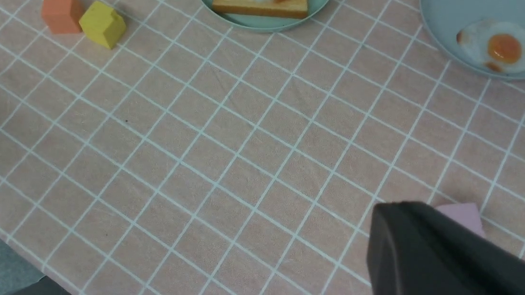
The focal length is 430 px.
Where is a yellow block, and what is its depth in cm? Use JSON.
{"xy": [101, 22], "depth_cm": 49.9}
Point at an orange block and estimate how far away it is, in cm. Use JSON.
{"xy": [61, 7], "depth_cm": 50.8}
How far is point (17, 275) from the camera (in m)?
1.139
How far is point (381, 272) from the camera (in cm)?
9.5
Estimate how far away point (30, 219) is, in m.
0.452
